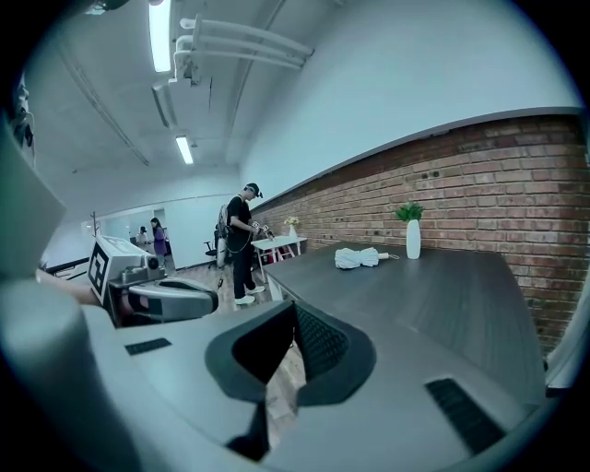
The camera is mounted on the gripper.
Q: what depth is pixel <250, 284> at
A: Approximately 2.01m
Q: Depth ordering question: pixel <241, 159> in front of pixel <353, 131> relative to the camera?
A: No
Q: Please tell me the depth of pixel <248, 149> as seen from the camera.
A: Approximately 3.12m
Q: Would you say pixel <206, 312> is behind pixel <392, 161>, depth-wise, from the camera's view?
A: No
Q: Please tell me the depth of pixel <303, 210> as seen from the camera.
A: Approximately 1.82m
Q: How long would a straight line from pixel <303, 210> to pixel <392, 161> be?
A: Approximately 1.19m
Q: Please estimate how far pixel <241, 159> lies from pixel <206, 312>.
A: Approximately 4.57m
